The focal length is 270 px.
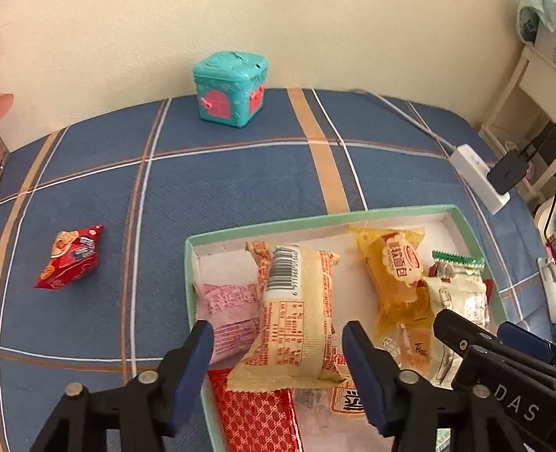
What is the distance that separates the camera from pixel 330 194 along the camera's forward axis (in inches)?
10.83

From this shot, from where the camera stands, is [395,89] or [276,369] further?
[395,89]

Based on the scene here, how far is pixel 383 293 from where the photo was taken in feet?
0.587

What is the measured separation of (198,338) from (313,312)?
0.062m

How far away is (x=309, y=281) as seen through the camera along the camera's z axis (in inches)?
5.69

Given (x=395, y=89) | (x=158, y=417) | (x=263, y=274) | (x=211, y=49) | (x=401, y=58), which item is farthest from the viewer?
(x=395, y=89)

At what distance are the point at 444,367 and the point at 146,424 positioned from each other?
0.178 m

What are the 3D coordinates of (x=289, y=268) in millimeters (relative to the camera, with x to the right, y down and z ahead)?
(7, 24, 150)

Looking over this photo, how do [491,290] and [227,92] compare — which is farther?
[227,92]

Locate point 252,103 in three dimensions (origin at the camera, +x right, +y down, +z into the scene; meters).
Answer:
(-0.032, -0.160, 0.317)

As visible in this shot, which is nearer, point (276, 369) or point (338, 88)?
point (276, 369)

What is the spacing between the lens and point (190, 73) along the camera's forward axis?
0.348m

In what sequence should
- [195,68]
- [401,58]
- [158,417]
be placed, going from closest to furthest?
[158,417] → [195,68] → [401,58]

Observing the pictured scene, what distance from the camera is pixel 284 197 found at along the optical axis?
26.7 cm

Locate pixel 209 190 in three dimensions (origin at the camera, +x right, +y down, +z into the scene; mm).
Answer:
(-70, -37, 263)

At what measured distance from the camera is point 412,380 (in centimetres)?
6.6

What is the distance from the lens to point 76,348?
0.541 ft

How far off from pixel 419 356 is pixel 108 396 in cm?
19.1

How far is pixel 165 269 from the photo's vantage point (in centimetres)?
21.5

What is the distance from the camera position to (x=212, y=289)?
175 millimetres

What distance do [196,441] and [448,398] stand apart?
0.178m

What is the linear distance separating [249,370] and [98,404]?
77mm

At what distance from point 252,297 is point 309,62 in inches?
14.94
